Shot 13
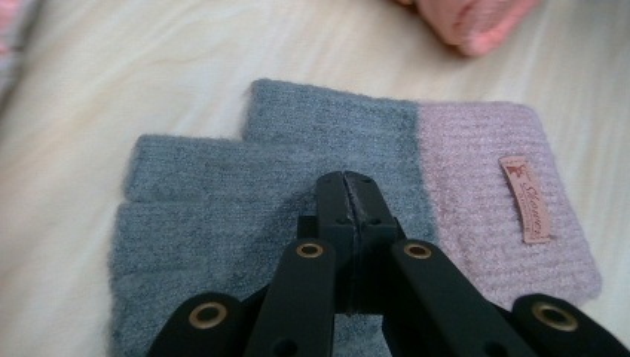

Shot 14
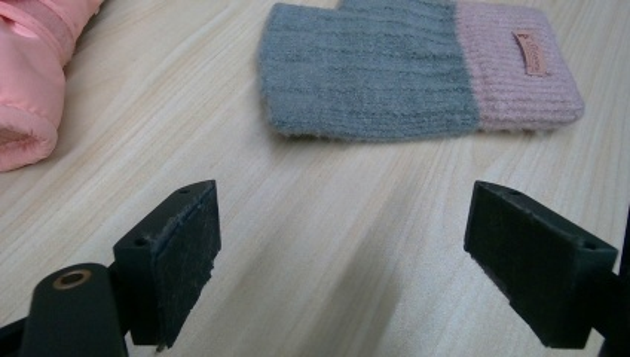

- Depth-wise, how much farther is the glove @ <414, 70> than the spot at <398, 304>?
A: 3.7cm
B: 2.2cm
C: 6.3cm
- A: 3.7cm
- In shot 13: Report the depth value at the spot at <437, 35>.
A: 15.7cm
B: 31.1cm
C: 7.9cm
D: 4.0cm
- A: 15.7cm
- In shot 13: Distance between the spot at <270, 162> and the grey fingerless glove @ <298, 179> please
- 1.0cm.
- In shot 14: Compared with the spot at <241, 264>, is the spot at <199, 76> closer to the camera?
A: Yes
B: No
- B: No
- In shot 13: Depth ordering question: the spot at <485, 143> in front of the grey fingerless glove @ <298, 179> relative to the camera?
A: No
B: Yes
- A: No
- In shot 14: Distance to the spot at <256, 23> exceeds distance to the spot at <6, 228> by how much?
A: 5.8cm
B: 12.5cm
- A: 5.8cm
